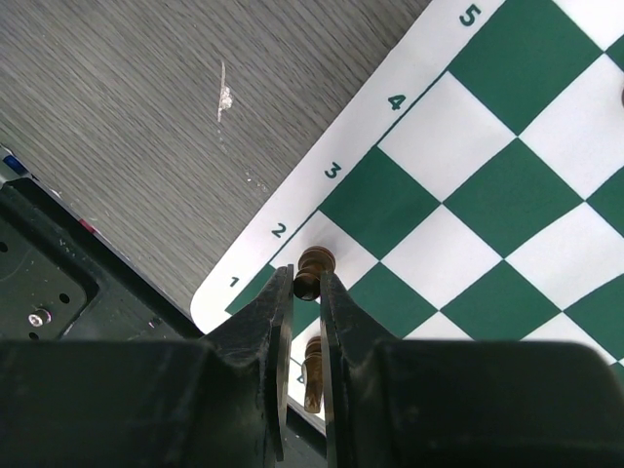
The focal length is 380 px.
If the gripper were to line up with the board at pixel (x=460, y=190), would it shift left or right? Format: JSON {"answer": "right"}
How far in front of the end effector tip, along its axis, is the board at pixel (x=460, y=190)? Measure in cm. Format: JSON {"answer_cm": 3.0}
